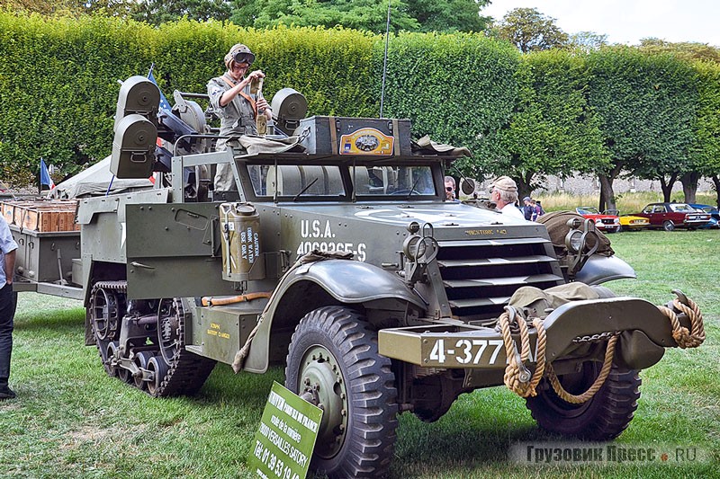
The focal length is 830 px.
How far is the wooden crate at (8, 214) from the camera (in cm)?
1065.6
